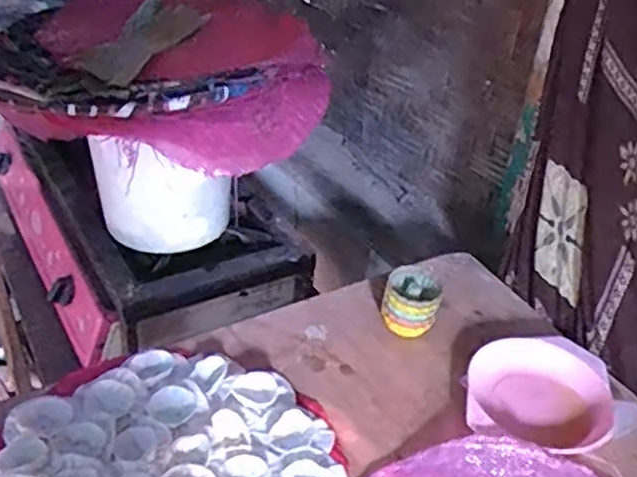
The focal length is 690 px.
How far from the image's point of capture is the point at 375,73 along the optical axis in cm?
134.0

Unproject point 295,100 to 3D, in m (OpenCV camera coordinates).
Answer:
(-0.029, -0.171, 0.858)

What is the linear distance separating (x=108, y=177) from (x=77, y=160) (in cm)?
28.8

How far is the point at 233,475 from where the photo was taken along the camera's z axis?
2.048ft

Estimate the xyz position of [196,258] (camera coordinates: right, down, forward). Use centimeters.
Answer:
(-19.1, 3.1, 107.1)

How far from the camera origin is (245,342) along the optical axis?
30.82 inches

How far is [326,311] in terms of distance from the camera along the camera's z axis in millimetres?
832

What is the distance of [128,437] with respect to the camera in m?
0.640

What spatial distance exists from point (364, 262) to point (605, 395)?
0.618m

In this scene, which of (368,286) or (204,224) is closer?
(368,286)

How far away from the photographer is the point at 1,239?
1.279 m

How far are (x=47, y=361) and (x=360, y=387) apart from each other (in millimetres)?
533

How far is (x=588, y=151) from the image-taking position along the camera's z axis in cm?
77.1

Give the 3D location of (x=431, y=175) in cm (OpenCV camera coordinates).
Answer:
(20.5, -11.5, 126.6)

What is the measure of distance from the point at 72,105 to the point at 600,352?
26.04 inches

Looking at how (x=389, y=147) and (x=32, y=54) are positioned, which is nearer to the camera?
(x=32, y=54)

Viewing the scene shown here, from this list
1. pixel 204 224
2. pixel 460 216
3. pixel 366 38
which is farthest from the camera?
pixel 366 38

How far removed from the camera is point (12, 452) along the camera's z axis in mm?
615

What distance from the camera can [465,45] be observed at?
112.6 centimetres

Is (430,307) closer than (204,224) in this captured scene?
Yes

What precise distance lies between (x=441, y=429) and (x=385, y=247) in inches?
23.34

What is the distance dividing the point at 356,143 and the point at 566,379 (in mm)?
759

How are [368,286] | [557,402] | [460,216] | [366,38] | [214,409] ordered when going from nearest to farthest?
[214,409] → [557,402] → [368,286] → [460,216] → [366,38]
